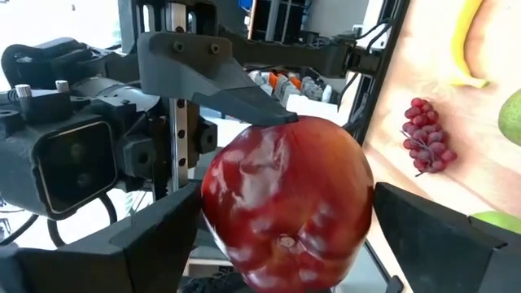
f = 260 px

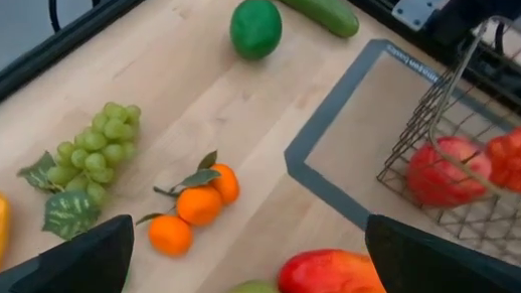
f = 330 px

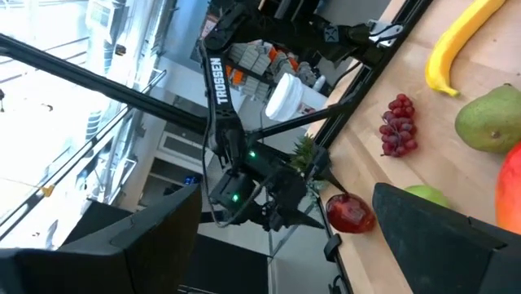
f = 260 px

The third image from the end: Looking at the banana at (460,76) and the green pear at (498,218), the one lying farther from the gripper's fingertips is the banana.
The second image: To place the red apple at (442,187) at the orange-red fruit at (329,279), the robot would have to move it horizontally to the left in the image.
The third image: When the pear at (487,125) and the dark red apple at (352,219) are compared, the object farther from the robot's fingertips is the dark red apple.
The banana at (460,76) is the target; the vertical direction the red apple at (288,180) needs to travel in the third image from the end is up.
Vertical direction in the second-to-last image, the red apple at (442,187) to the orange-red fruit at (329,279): down.
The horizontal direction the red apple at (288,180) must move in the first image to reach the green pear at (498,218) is right.
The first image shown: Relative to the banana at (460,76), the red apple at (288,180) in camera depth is closer.
